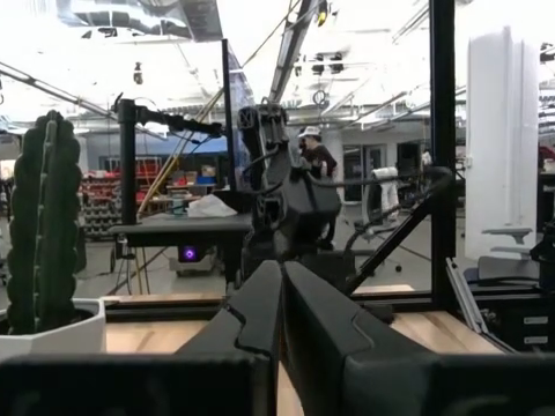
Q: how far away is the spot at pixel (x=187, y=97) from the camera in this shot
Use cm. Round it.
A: 467
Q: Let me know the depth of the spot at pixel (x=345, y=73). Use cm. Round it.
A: 487
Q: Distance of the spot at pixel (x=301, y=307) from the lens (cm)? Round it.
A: 8
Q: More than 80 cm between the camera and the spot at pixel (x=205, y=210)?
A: Yep
